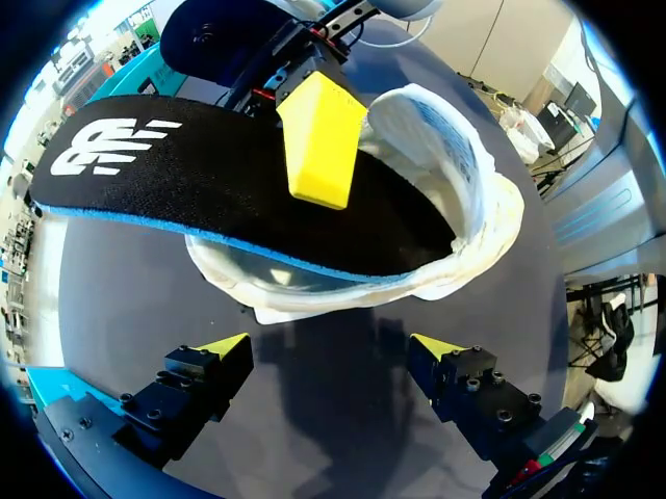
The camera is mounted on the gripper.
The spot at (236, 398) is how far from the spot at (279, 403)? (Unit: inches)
1.7 in
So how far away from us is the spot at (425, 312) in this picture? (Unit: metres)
0.186 m
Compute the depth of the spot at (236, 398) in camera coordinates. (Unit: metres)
0.162 m
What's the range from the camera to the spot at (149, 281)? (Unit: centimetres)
19.1 cm
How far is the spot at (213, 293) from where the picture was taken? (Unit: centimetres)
18.9 cm
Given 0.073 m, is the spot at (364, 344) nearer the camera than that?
no
